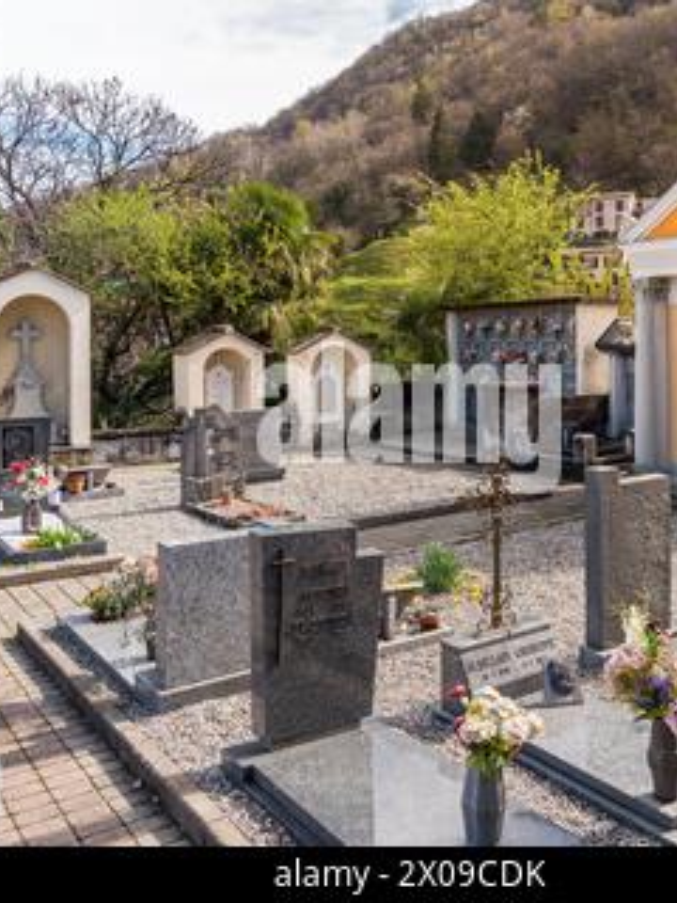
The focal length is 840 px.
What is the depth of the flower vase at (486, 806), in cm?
398.0
